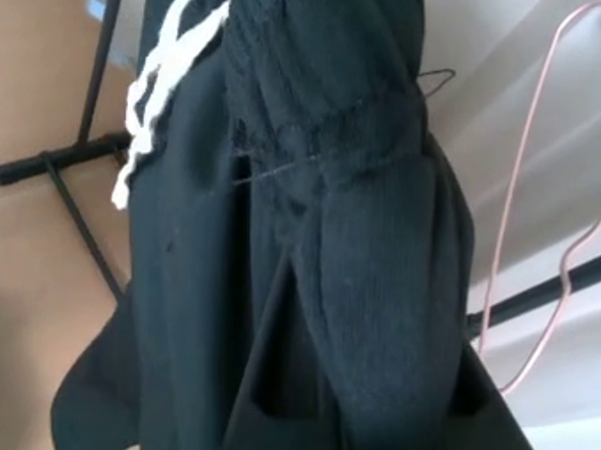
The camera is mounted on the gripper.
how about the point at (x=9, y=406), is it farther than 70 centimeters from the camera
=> Yes.
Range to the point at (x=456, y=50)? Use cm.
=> Roughly 74.9 centimeters.
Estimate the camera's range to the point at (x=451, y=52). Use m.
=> Roughly 0.755 meters.
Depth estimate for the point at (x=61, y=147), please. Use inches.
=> Roughly 54.1 inches.
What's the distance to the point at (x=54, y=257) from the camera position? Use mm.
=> Roughly 1256 millimeters.
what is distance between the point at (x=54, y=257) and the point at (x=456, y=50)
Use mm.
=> Roughly 948 millimeters.
